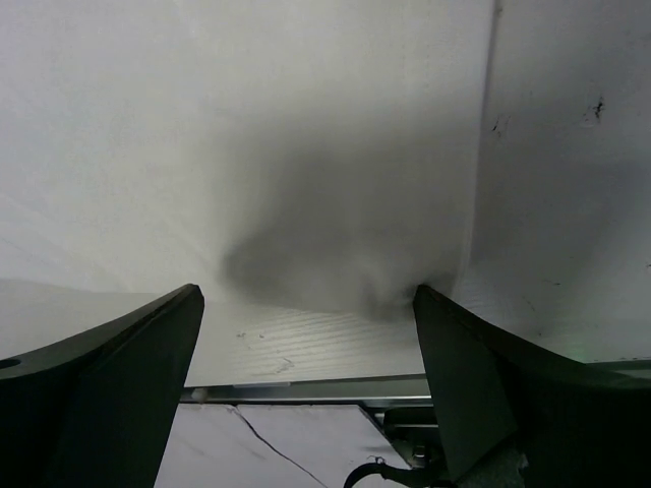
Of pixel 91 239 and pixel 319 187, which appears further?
pixel 91 239

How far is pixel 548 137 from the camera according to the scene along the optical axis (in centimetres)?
9.8

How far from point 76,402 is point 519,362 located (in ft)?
0.28

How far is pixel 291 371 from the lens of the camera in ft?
0.69

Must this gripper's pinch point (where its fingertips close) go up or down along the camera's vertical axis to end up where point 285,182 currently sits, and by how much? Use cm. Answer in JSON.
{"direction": "up", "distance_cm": 3.8}

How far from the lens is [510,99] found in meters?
0.09

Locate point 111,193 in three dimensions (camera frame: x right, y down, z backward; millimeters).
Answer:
(-80, -21, -148)

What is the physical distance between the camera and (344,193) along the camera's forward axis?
0.406 feet

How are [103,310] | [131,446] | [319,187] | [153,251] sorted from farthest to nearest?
[103,310]
[153,251]
[319,187]
[131,446]

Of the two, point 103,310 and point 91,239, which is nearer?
point 91,239

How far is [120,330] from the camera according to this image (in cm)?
9.5

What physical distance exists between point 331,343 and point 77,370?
4.78 inches

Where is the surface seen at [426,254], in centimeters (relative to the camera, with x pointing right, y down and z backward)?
(3.4, 0.2, -13.3)

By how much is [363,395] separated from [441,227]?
121 mm

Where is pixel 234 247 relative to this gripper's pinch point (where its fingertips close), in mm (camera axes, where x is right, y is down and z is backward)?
(-29, -18, -3)

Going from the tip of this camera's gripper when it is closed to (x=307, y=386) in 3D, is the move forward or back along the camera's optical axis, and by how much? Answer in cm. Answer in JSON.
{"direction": "forward", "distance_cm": 7.2}

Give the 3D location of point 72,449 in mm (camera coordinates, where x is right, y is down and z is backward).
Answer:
(-47, 37, -73)

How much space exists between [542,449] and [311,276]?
0.331ft

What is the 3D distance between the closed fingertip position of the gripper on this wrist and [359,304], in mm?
23

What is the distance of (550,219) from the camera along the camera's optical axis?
0.371ft

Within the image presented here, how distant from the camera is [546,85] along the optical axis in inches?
3.54

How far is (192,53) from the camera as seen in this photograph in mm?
104

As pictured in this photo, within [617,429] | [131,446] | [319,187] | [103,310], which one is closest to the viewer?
[617,429]

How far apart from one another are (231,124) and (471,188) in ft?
0.23

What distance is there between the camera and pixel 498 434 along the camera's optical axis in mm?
79

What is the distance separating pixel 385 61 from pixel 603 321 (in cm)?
11.4

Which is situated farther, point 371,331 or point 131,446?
point 371,331
